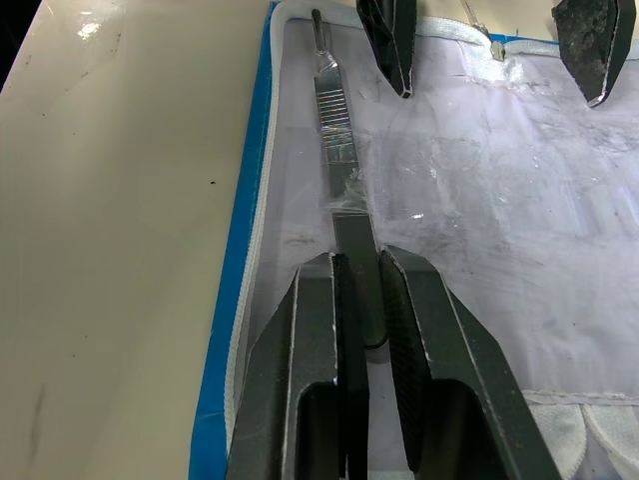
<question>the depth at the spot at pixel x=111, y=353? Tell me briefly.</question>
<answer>0.090 meters.</answer>
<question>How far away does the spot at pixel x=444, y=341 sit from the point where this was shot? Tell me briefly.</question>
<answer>0.064 meters or so.</answer>
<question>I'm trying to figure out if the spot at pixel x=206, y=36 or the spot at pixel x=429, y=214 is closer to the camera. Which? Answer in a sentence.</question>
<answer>Pretty sure it's the spot at pixel x=429, y=214.</answer>
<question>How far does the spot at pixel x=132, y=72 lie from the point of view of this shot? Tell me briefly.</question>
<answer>About 0.126 meters.</answer>
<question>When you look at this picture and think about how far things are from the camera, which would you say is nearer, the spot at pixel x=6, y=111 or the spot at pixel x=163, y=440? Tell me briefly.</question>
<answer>The spot at pixel x=163, y=440, I think.</answer>
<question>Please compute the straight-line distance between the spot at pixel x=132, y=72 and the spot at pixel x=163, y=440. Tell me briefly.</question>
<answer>Best guess: 0.110 meters.</answer>
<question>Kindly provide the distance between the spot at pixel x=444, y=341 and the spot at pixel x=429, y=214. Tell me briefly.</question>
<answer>Around 0.052 meters.</answer>
